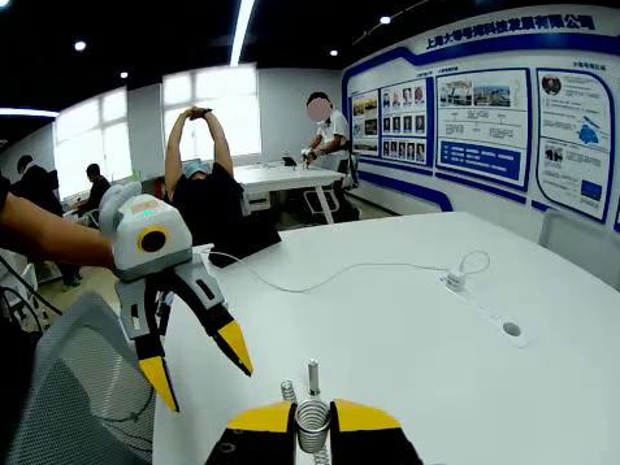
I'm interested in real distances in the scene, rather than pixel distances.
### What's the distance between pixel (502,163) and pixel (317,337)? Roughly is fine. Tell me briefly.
Pixel (502,163) and pixel (317,337) are 234cm apart.

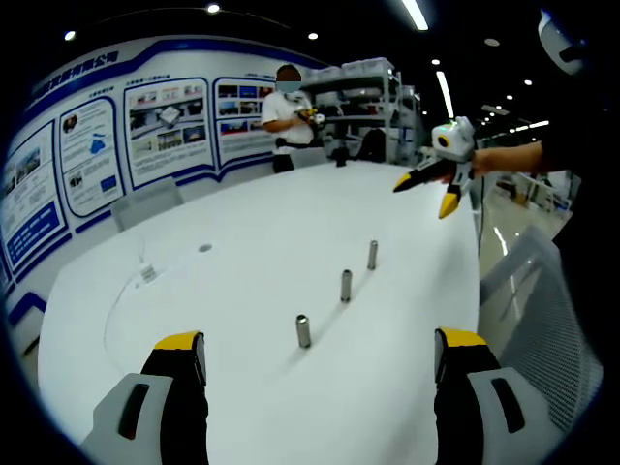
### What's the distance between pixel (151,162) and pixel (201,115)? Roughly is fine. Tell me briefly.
Pixel (151,162) and pixel (201,115) are 71cm apart.

